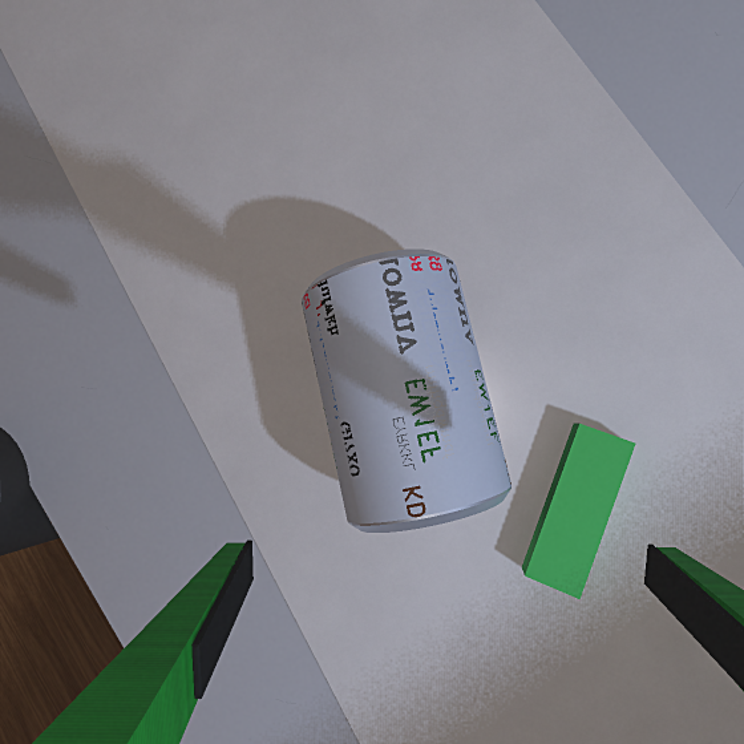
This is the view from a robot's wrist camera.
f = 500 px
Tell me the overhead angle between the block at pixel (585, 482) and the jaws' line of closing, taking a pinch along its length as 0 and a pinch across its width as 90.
70°.
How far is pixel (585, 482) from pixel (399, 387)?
11 cm.
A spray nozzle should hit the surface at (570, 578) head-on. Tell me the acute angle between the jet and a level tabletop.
90°.
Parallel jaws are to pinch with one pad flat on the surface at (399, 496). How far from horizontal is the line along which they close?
81°.
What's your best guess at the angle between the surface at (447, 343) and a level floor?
42°.
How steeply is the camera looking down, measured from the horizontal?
78°.
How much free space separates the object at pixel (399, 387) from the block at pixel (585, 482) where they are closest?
3 cm.
